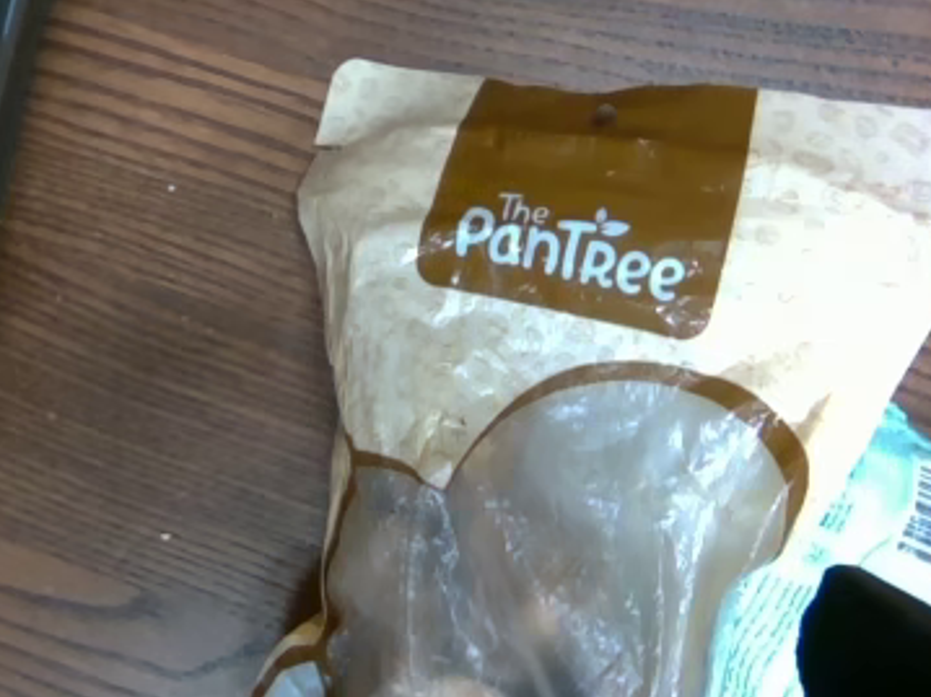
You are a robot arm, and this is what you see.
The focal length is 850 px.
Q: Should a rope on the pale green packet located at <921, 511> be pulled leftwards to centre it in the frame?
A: Yes.
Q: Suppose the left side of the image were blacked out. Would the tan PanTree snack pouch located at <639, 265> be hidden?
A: No.
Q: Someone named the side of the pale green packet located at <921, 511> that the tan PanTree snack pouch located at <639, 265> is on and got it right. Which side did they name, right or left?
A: Left.
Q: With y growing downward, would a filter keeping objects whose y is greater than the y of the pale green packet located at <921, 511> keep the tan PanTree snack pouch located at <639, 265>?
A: No.
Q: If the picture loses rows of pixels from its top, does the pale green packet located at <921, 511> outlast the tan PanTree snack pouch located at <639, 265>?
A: Yes.
